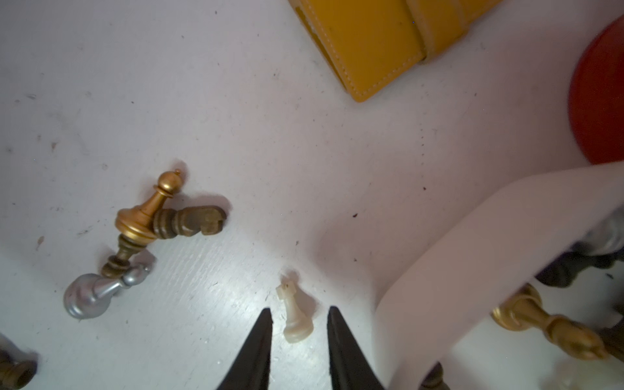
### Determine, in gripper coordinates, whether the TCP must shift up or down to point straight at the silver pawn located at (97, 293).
Down.

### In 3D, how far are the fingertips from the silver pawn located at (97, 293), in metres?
0.129m.

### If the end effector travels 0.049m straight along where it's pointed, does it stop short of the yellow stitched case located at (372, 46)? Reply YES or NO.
YES.

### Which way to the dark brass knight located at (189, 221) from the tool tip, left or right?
Left.

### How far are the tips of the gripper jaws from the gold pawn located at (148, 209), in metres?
0.104m.

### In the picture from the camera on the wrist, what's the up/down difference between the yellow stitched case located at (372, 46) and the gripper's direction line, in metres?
Up 0.101m.

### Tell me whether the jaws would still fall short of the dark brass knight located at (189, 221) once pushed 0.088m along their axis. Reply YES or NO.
NO.

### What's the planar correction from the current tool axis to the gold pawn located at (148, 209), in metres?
Left 0.090m, up 0.024m.

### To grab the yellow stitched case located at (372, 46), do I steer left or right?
Right.

